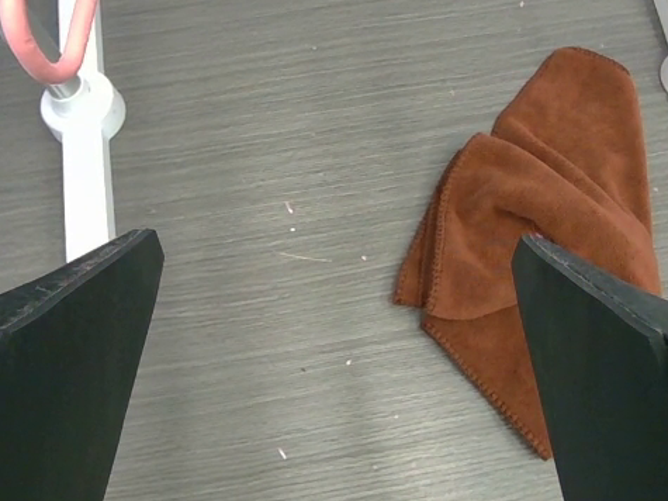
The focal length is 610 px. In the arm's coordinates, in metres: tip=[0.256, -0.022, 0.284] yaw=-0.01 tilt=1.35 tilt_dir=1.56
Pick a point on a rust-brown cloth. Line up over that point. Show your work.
Rust-brown cloth: at (549, 200)
Spot straight below the gripper: (343, 396)
Error right in the picture ≈ 0.132 m
Error up in the picture ≈ 0.110 m
Picture right, in the arm's axes = (cos(yaw), sin(yaw)) = (cos(-0.01), sin(-0.01)) = (1.000, -0.010)
Picture up, in the arm's axes = (-sin(yaw), cos(yaw)) = (0.010, 1.000)
Move = error right × picture right + error up × picture up = 0.132 × (1.000, -0.010) + 0.110 × (0.010, 1.000) = (0.133, 0.109) m
Goal = tip + move = (0.256, -0.022) + (0.133, 0.109) = (0.389, 0.087) m
Length of the move = √(0.133² + 0.109²) = 0.172 m
Lined up to begin with (within 0.02 m)? 0.172 ≥ 0.02, so no
